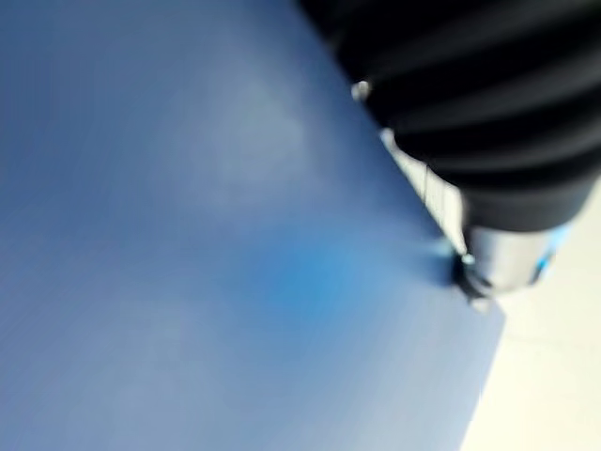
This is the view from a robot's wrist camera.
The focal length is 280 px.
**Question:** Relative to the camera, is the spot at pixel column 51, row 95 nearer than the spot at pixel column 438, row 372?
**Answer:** yep

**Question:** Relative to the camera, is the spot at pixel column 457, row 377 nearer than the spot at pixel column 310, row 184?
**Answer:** nope

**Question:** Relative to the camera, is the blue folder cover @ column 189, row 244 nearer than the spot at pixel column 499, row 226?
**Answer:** yep

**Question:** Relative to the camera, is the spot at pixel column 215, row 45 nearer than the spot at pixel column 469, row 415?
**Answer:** yep

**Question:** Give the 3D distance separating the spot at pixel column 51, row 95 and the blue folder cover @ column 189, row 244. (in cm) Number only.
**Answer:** 2.5

